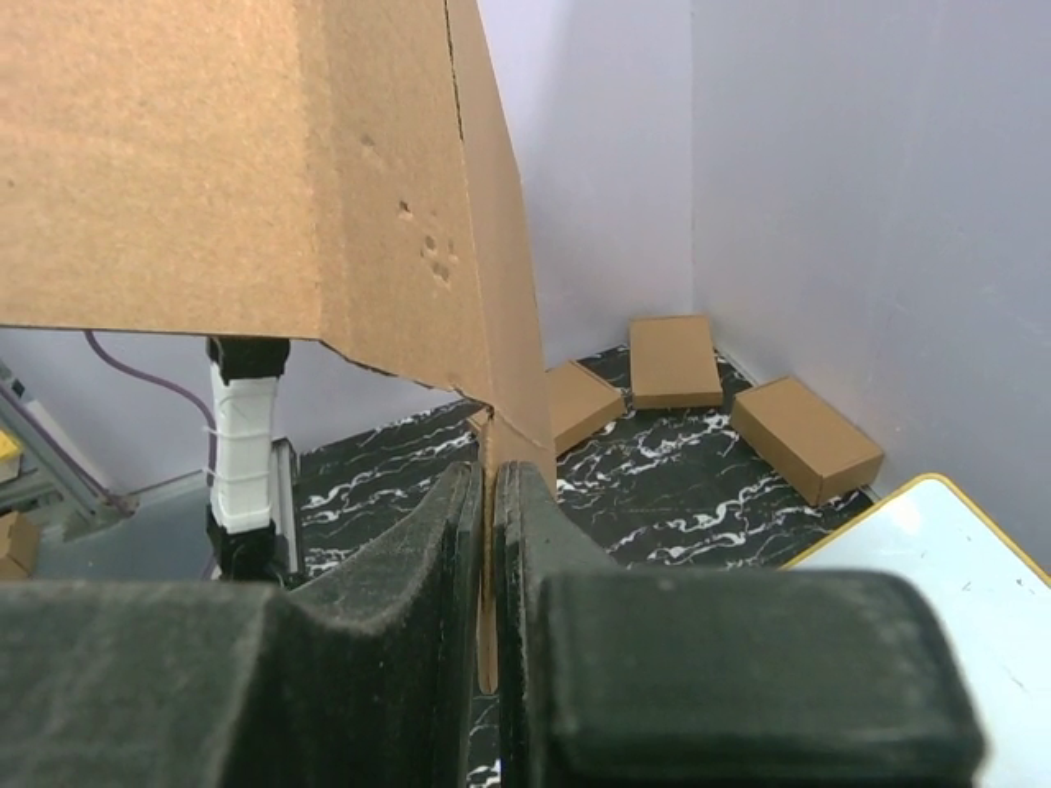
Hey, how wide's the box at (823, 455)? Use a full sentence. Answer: The width of the box at (823, 455) is 11.2 centimeters.
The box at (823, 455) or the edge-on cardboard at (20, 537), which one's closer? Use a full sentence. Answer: Between the edge-on cardboard at (20, 537) and the box at (823, 455), the one more in the foreground is the box.
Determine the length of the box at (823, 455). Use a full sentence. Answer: Physically, the box at (823, 455) is about 18.8 centimeters in length.
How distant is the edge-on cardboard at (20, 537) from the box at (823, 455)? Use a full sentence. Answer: The vector from the box at (823, 455) to the edge-on cardboard at (20, 537) has a length of 112.9 centimeters.
